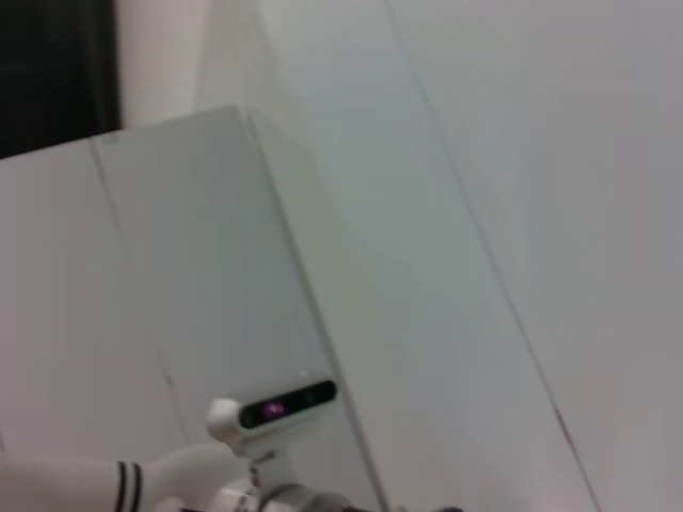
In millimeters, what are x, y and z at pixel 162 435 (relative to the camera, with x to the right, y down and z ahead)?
(-436, 417, 1529)

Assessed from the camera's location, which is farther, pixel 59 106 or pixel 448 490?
pixel 59 106

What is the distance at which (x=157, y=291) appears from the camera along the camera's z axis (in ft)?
5.341

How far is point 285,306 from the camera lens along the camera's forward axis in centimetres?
165.3

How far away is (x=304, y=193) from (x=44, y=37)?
13.095ft

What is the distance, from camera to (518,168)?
2.318 ft

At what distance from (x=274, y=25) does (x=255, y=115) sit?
40.0 centimetres

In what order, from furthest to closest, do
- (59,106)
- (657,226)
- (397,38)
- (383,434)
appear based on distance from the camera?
(59,106)
(383,434)
(397,38)
(657,226)

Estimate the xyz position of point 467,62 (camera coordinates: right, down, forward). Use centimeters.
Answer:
(13.6, -22.3, 73.9)

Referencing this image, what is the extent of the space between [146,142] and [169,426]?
2.434 ft

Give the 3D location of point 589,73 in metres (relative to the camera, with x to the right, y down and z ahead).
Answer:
(0.215, -0.166, 0.582)

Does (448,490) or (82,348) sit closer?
(448,490)

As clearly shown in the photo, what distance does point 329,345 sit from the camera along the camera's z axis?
5.216ft

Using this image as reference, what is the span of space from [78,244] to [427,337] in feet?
3.340

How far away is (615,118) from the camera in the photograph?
0.569 m

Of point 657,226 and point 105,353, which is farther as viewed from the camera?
point 105,353

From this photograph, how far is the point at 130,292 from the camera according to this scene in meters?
1.618

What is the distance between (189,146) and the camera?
68.80 inches

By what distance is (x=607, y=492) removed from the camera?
722 mm

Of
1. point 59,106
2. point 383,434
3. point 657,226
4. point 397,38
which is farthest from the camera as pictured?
point 59,106

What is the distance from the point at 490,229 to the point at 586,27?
278mm

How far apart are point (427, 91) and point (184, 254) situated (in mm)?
998

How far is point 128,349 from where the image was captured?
1578 millimetres
